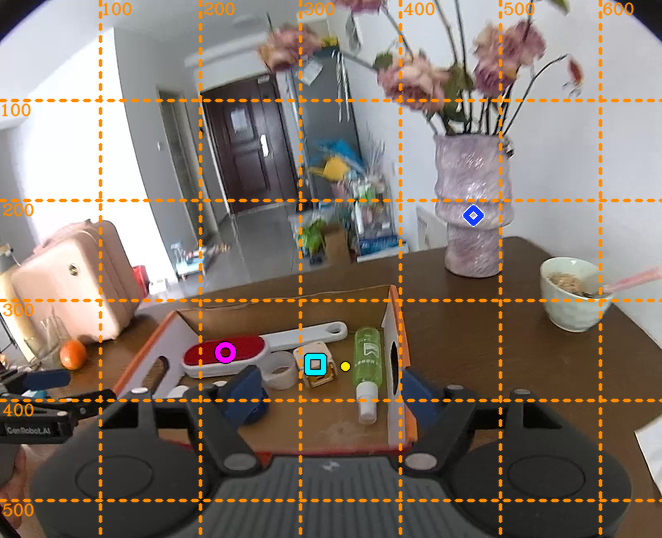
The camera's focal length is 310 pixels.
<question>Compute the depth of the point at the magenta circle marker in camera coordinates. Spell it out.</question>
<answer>sixteen inches</answer>
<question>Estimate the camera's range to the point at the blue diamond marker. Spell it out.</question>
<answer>seventeen inches</answer>
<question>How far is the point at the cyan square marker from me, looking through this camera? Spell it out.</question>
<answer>thirteen inches</answer>
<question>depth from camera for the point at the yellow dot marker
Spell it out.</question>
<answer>fifteen inches</answer>
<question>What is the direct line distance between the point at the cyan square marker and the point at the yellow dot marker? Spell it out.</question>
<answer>two inches</answer>
